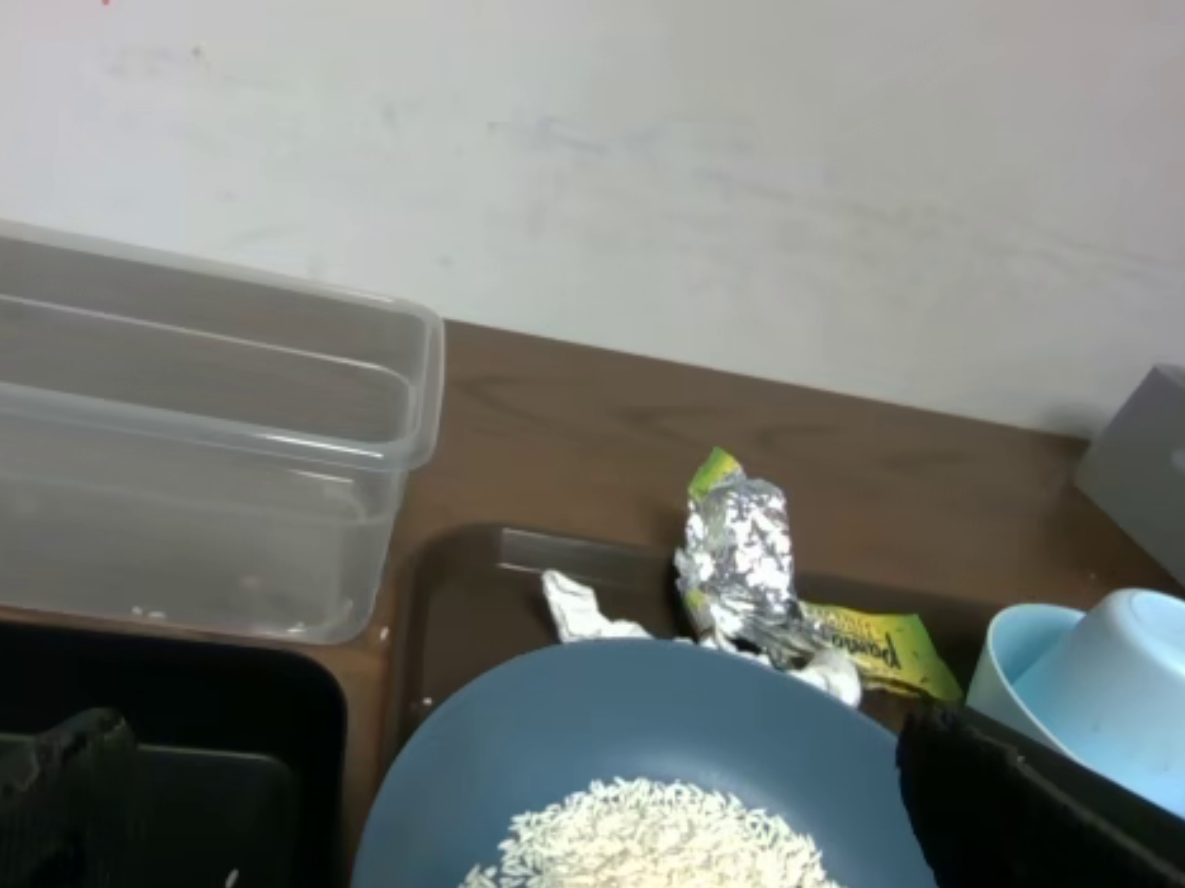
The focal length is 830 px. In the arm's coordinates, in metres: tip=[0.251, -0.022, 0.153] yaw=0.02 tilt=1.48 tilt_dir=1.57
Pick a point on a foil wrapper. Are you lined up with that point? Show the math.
Foil wrapper: at (732, 561)
Spot straight below the gripper: below the picture
Gap right in the picture ~ 0.130 m
Gap up in the picture ~ 0.224 m
Picture right, in the arm's axes = (cos(yaw), sin(yaw)) = (cos(0.02), sin(0.02)) = (1.000, 0.020)
Picture up, in the arm's axes = (-sin(yaw), cos(yaw)) = (-0.020, 1.000)
Move = gap right * picture right + gap up * picture up = 0.130 * (1.000, 0.020) + 0.224 * (-0.020, 1.000) = (0.126, 0.227) m
New position = tip + move = (0.251, -0.022) + (0.126, 0.227) = (0.377, 0.205) m
Distance to move = sqrt(0.126**2 + 0.227**2) = 0.260 m
Lined up (within 0.02 m)? 0.260 >= 0.02, so no
